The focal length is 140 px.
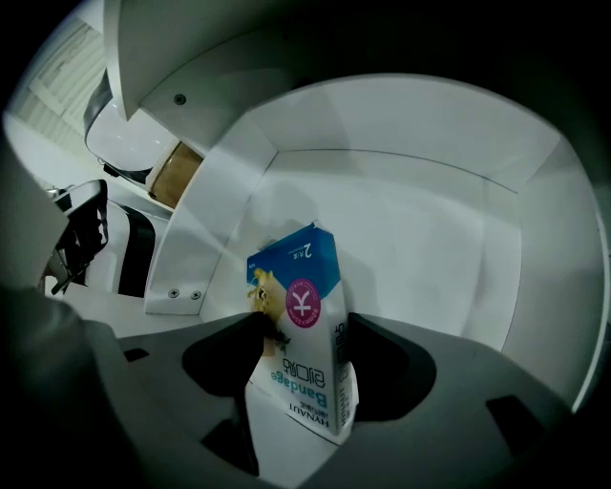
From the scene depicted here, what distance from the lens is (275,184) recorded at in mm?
183

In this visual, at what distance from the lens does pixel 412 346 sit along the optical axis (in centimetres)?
4.3

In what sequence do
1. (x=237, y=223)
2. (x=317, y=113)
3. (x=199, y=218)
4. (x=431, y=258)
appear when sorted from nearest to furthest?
1. (x=431, y=258)
2. (x=317, y=113)
3. (x=199, y=218)
4. (x=237, y=223)

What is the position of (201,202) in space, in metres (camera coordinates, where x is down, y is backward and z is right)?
(-0.049, -0.148, -0.123)

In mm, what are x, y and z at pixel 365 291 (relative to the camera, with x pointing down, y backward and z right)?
(39, -107, 48)

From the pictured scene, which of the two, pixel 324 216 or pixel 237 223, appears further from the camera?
pixel 237 223

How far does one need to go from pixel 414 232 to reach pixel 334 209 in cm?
7.5

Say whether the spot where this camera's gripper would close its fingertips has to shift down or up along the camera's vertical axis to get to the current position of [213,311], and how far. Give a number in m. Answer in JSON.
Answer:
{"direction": "down", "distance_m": 0.040}

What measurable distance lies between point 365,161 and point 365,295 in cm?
13.7

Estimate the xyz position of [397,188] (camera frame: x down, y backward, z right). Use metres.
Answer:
(-0.052, -0.118, 0.088)

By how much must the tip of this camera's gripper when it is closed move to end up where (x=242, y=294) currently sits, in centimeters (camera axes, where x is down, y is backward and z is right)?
(0.6, -4.8, -6.5)

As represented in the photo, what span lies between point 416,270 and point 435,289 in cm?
2.2

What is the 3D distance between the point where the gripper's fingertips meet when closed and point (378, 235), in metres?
0.092

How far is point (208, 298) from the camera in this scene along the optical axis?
17.7 centimetres

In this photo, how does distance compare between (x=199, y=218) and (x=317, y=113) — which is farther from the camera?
(x=199, y=218)

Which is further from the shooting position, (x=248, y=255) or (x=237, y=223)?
(x=237, y=223)

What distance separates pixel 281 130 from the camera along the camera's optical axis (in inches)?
6.45

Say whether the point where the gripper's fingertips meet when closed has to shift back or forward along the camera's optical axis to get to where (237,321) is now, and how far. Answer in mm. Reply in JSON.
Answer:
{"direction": "back", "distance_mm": 34}

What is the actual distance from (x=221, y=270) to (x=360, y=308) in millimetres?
174

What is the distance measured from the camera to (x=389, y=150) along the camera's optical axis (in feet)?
0.423

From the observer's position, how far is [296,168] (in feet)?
0.579

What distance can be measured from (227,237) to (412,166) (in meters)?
0.240

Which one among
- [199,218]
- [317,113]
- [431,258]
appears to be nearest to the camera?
[431,258]

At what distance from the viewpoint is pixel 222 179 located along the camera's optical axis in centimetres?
15.8

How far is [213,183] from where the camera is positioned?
0.151 m

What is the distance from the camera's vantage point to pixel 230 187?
17.0 cm

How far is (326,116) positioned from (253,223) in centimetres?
15.2
